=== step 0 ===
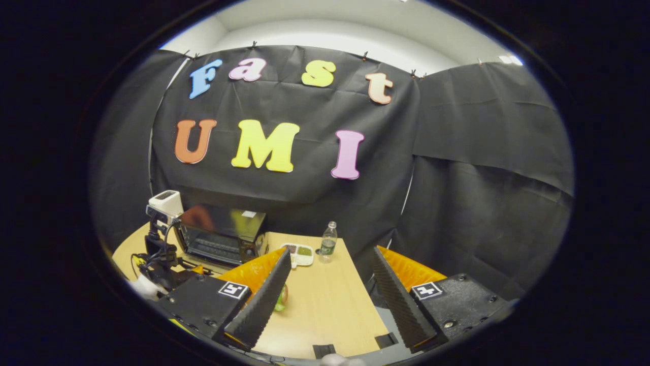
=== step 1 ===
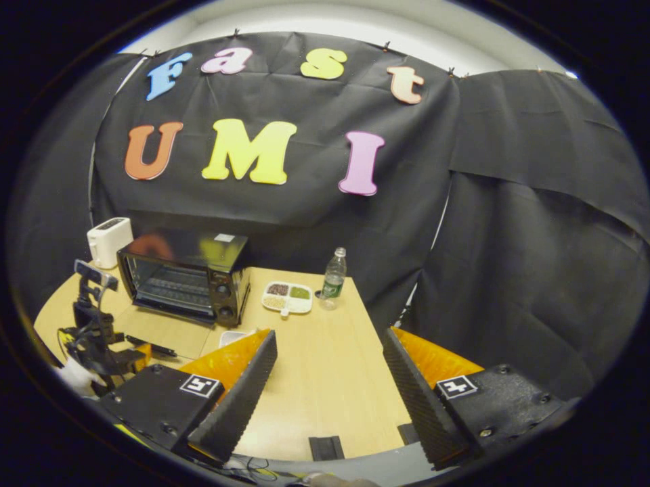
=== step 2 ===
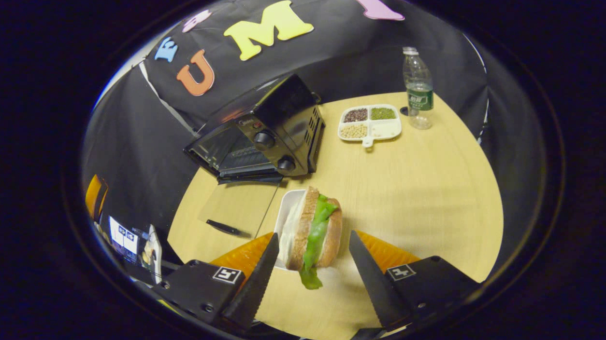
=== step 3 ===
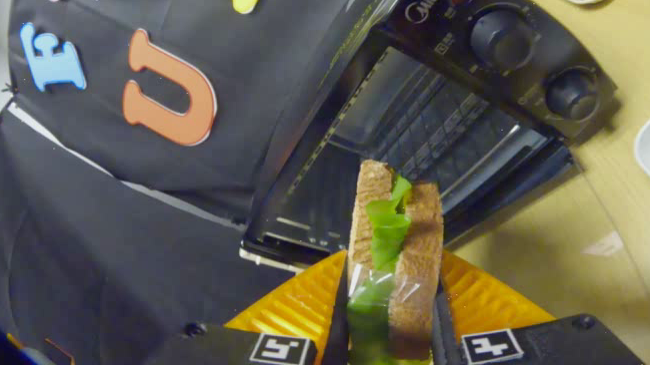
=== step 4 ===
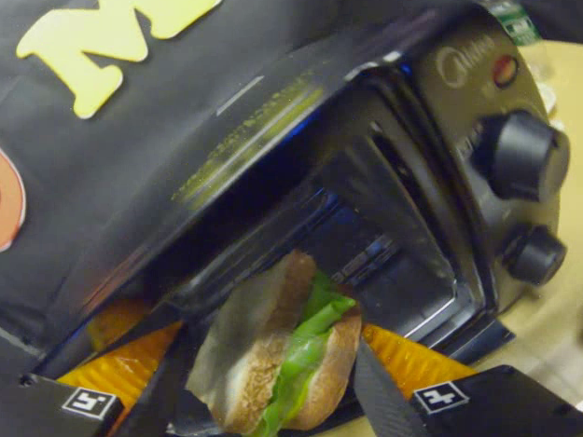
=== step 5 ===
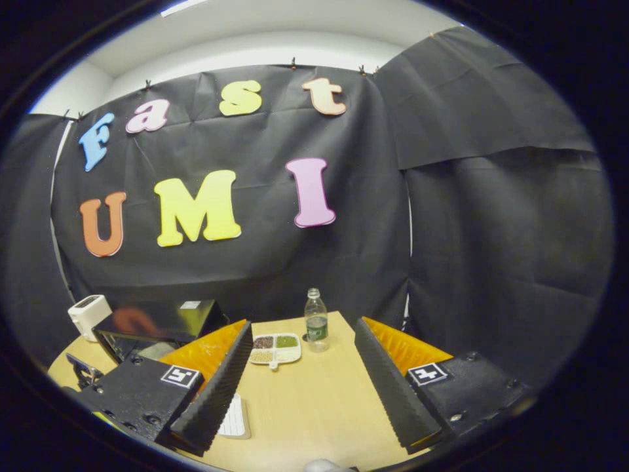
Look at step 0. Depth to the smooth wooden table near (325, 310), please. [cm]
38.0 centimetres

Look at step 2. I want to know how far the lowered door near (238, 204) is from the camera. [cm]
40.9 centimetres

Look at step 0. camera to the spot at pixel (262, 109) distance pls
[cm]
75.5 centimetres

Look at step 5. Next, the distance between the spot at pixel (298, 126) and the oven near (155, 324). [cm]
89.6 centimetres

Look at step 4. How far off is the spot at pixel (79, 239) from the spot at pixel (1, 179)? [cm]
24.0 centimetres

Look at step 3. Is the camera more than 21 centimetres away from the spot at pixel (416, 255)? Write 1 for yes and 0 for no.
0

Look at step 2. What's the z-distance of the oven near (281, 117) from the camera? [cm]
26.0 centimetres

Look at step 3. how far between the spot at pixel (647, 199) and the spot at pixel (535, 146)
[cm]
10.6 centimetres

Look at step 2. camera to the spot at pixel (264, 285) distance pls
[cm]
7.9 centimetres

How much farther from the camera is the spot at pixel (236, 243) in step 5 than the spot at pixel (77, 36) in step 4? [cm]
41.3 centimetres

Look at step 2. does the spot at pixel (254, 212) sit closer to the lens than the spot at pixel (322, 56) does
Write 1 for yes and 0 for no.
1

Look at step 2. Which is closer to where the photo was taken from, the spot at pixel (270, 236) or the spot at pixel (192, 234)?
The spot at pixel (270, 236)

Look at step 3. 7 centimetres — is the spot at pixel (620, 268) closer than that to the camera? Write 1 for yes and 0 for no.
0

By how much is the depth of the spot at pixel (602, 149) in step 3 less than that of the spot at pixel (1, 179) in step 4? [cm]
21.0 centimetres

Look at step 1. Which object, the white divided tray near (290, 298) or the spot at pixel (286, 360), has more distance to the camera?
The white divided tray near (290, 298)

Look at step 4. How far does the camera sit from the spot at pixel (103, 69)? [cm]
36.6 centimetres

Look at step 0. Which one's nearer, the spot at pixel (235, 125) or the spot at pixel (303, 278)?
The spot at pixel (303, 278)

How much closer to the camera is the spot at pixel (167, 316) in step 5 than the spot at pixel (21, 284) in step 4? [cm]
13.1 centimetres

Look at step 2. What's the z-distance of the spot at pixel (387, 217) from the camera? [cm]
21.6 centimetres

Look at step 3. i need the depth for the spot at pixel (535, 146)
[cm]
21.1 centimetres

